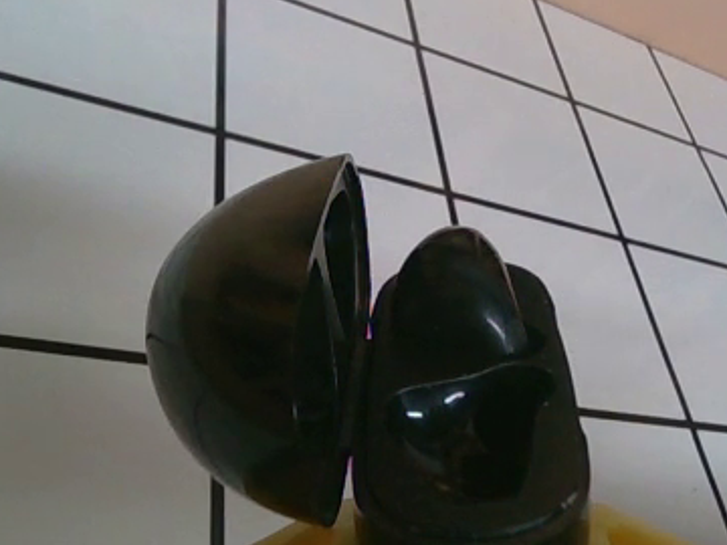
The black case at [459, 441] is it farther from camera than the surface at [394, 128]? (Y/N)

N

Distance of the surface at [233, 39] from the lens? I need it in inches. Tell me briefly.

The distance between the lens and the surface at [233, 39] is 13.4 inches.

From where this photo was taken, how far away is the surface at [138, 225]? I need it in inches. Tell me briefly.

From the lens, the surface at [138, 225] is about 10.4 inches away.

